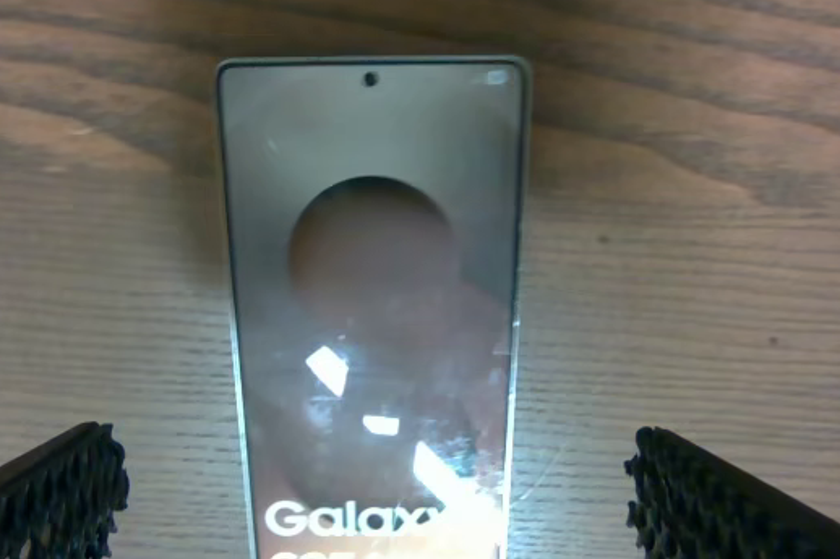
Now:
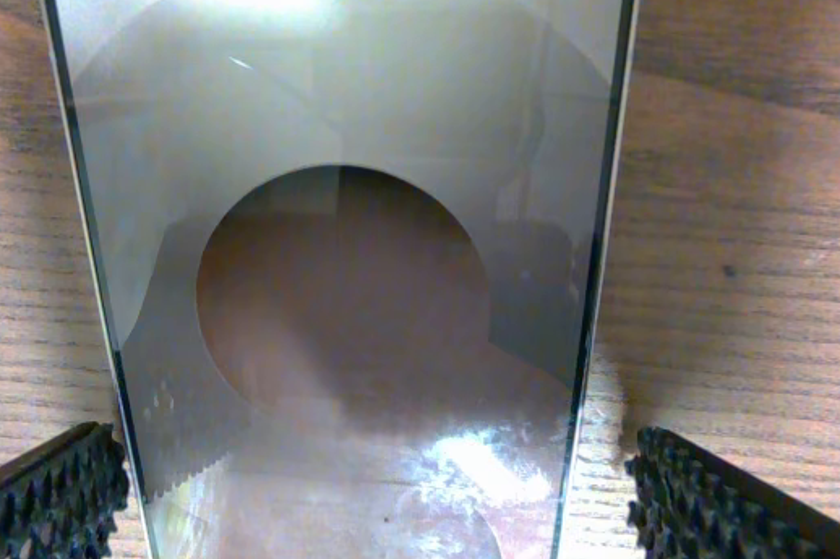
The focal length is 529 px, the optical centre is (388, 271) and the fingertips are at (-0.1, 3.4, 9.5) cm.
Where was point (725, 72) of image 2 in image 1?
[587, 124]
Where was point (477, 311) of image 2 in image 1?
[452, 261]
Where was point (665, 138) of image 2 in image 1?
[558, 162]
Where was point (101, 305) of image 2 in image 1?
[230, 265]
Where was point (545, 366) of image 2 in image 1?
[495, 300]
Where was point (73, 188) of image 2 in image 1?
[217, 194]
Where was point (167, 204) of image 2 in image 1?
[274, 201]
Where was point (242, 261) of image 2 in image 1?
[316, 233]
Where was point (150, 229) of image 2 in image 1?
[263, 215]
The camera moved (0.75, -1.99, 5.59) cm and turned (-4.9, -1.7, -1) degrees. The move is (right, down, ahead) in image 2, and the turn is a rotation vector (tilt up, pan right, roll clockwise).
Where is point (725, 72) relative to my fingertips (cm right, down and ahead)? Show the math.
Same point in image 1: (587, 124)
Lens distortion: small
Without the rotation = (587, 124) rotated by (4.9, 1.7, 1) degrees = (614, 76)
Parallax in x = 614 − 725 = -111 px
Pixels from centre = 614 − 388 = 226 px
Depth = (focal length × move right − pixels from centre × move ahead) ÷ parallax = (529 × 0.75 − 226 × 5.59) ÷ (-111) = (396.75 − 1263.34) ÷ (-111) = -866.59 ÷ (-111) = 7.8 cm
Right of the camera = (x − centre x) × depth ÷ focal length = (725 − 388) × 7.8 ÷ 529 = 5.0 cm
Down from the camera = (y − centre y) × depth ÷ focal length = (72 − 271) × 7.8 ÷ 529 = -2.9 cm
Offset = (right, down, depth) − fingertips = (5.0, -2.9, 7.8) − (-0.1, 3.4, 9.5) = (5.1, -6.3, -1.7) cm
If I closed now, would that point be between the fingertips? no
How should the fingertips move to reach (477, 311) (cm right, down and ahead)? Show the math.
Same point in image 1: (452, 261)
Lens distortion: small
Without the rotation = (452, 261) rotated by (4.9, 1.7, 1) degrees = (469, 217)
Parallax in y = 217 − 311 = -94 px
Pixels from centre = 217 − 271 = -54 px
Depth = (focal length × move down − pixels from centre × move ahead) ÷ parallax = (529 × (-1.99) − (-54) × 5.59) ÷ (-94) = (-1052.71 − (-301.86)) ÷ (-94) = -750.85 ÷ (-94) = 8.0 cm
Right of the camera = (x − centre x) × depth ÷ focal length = (477 − 388) × 8.0 ÷ 529 = 1.3 cm
Down from the camera = (y − centre y) × depth ÷ focal length = (311 − 271) × 8.0 ÷ 529 = 0.6 cm
Offset = (right, down, depth) − fingertips = (1.3, 0.6, 8.0) − (-0.1, 3.4, 9.5) = (1.4, -2.8, -1.5) cm
If I closed now, would that point be between the fingertips? no
